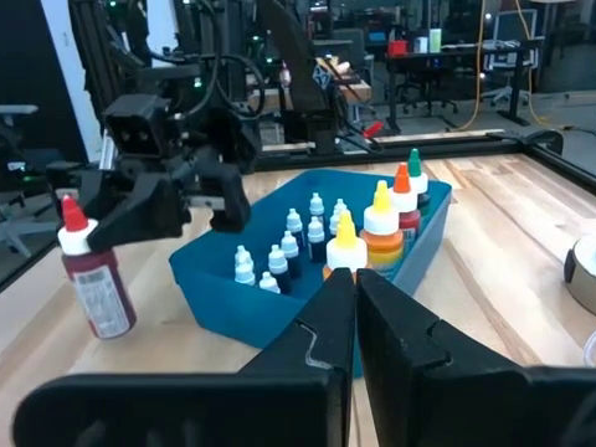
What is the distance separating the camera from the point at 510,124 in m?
3.302

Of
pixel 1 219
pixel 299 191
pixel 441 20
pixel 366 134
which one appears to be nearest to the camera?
pixel 299 191

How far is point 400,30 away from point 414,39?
127 mm

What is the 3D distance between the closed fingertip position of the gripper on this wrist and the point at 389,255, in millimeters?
195

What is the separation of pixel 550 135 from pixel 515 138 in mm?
57

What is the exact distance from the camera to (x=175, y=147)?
1.218 ft

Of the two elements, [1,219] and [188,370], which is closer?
[188,370]

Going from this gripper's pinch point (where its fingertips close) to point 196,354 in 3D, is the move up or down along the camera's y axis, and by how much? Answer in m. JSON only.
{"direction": "down", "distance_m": 0.085}

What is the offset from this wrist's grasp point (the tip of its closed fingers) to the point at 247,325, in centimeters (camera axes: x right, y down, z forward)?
(-5.5, 5.9, 20.2)

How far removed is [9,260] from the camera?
1.911 meters

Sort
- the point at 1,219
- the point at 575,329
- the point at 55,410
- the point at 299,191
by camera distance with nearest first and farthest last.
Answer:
the point at 55,410 → the point at 575,329 → the point at 299,191 → the point at 1,219

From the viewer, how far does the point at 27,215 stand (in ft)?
7.405

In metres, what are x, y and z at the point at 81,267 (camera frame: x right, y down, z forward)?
(-0.155, 0.032, 0.299)

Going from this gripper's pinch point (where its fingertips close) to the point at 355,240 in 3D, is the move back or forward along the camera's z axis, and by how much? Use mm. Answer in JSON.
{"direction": "forward", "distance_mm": 150}

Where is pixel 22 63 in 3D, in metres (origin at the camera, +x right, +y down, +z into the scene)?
(-1.937, -1.127, 2.955)

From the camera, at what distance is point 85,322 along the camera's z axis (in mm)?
378

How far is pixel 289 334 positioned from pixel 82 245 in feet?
0.893

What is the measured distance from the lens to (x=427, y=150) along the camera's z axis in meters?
0.721

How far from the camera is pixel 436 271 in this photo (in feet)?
1.310

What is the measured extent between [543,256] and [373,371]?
1.306 feet

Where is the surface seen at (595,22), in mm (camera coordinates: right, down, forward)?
(2704, -1824, 3482)

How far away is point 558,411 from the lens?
34 millimetres

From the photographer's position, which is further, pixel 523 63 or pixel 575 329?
pixel 523 63

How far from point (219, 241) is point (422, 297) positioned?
191 mm

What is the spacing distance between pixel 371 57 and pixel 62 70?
2315mm

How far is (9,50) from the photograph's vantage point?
9.538 feet
